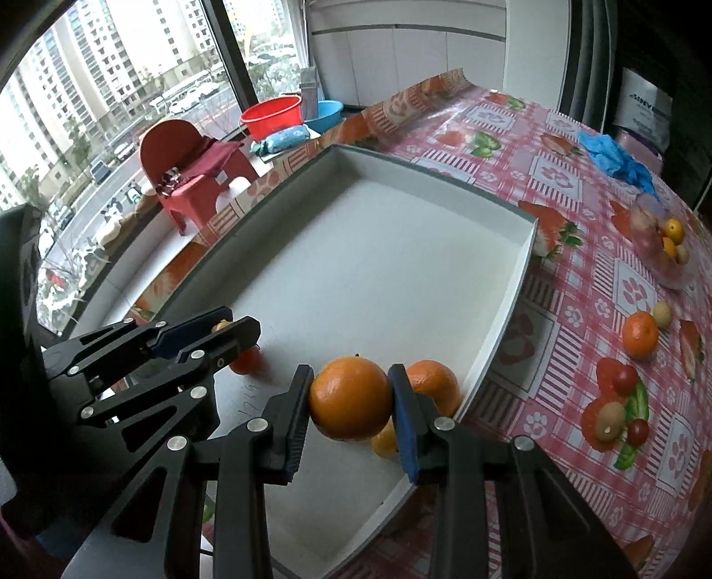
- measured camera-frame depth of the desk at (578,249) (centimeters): 19.0
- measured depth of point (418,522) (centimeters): 12.1
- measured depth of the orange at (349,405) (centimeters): 8.9
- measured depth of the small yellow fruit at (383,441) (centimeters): 12.9
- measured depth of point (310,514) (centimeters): 12.9
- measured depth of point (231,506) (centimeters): 4.4
